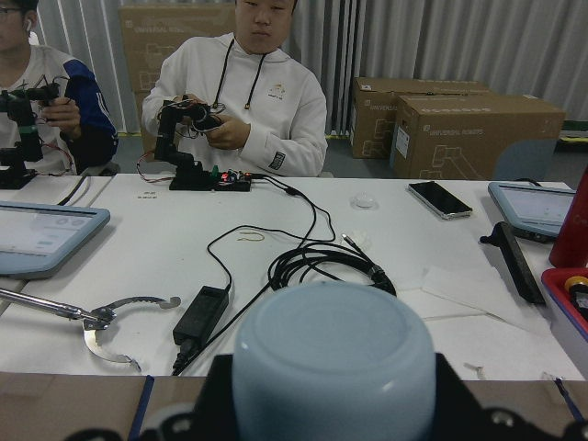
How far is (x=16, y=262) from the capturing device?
2.432 feet

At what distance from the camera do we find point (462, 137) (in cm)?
252.6

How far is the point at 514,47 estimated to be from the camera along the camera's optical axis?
10.085 feet

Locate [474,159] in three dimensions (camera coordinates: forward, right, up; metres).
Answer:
(2.609, 1.090, 0.373)

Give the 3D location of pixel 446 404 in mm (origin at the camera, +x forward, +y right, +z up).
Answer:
(122, 43, -52)

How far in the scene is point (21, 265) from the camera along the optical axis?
28.89 inches

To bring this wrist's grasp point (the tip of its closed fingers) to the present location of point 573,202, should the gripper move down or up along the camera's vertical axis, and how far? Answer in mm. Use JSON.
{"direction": "up", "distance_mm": 90}

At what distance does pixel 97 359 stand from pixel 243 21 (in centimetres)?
96.7

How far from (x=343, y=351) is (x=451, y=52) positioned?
341.7cm

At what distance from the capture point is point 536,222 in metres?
0.887

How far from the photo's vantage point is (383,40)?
9.976ft

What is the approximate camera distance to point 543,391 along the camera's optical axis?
492mm

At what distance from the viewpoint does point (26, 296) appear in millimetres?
666

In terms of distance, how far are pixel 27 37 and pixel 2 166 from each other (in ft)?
1.506

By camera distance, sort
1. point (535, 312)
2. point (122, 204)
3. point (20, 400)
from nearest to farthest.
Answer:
1. point (20, 400)
2. point (535, 312)
3. point (122, 204)

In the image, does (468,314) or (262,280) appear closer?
(468,314)

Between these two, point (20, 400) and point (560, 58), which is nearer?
point (20, 400)

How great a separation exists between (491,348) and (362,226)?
0.368 metres

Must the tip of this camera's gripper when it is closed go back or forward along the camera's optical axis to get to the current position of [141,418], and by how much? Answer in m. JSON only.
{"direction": "forward", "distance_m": 0.292}

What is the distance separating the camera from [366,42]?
119.96 inches

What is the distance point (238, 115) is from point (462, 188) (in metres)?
0.675

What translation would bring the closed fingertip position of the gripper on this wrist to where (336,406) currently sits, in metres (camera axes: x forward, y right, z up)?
(-0.060, -0.002, 0.014)

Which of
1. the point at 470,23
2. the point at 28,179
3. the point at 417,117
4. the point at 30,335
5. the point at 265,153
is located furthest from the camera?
the point at 470,23

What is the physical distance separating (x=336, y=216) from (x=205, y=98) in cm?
62.6

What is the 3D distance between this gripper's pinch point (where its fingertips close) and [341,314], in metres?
0.044

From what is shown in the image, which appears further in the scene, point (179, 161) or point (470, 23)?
point (470, 23)

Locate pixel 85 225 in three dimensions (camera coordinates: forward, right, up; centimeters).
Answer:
(83.9, -41.2, -1.0)
